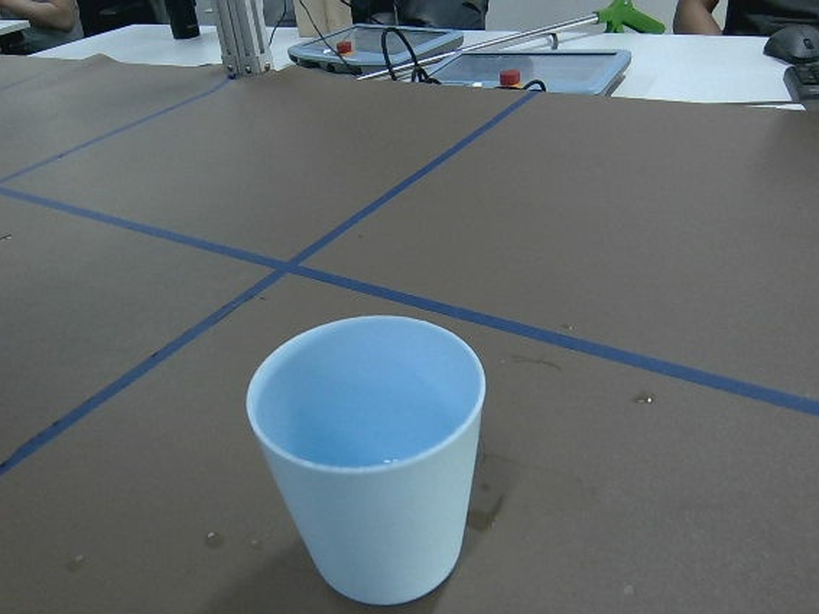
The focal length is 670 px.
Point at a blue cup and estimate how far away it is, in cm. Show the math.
Pixel: (364, 408)
Endpoints: (335, 322), (444, 577)
Apparent size = √((444 − 335)² + (577 − 322)²) = 277 px
True size ≈ 10.0 cm
Distance = focal length × true size ÷ apparent size = 670 × 10.0 ÷ 277 = 24.2 cm
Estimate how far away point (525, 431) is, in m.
0.302
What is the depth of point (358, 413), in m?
0.253
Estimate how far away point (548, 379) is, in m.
0.328
